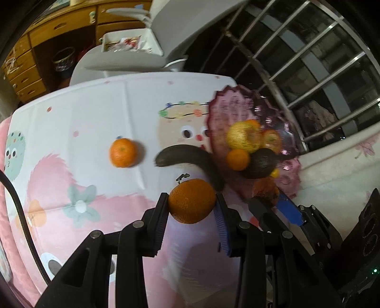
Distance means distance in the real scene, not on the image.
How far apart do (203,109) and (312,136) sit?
334 millimetres

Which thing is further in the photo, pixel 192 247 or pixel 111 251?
pixel 192 247

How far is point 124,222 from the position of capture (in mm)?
198

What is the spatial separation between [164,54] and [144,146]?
0.386 m

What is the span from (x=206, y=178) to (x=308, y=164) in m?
0.254

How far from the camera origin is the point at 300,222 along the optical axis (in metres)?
0.113

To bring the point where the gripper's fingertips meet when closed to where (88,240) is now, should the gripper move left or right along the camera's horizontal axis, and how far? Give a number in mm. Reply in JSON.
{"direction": "left", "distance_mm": 56}

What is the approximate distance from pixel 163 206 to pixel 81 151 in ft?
0.664

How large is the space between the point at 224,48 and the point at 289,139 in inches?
19.95

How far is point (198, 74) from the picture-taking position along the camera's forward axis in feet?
1.145

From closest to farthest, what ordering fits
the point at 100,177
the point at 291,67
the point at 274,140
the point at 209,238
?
1. the point at 100,177
2. the point at 209,238
3. the point at 274,140
4. the point at 291,67

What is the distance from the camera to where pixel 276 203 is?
13.0 cm

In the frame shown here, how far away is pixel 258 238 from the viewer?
63 mm

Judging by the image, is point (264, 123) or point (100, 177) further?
point (264, 123)

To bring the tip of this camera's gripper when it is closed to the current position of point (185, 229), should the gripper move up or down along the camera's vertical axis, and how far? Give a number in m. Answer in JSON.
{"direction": "down", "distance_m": 0.081}

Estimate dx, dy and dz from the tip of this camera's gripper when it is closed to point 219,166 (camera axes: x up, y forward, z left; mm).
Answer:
(27, 72, -43)

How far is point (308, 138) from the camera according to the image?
12.87 inches

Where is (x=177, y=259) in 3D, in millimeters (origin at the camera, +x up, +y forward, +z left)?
(-169, 206, 21)

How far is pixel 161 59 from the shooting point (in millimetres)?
317

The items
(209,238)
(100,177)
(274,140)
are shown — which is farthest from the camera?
(274,140)

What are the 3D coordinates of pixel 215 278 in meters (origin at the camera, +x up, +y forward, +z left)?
(-0.231, 0.214, -0.052)

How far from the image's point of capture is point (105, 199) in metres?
0.198

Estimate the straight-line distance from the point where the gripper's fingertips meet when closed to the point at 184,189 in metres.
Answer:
0.032

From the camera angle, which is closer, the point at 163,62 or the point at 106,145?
the point at 106,145

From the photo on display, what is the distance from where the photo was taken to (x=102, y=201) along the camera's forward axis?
19.5 cm

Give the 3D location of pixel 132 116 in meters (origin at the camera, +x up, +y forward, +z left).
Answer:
(0.083, 0.252, 0.107)

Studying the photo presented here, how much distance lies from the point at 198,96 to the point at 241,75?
0.321m
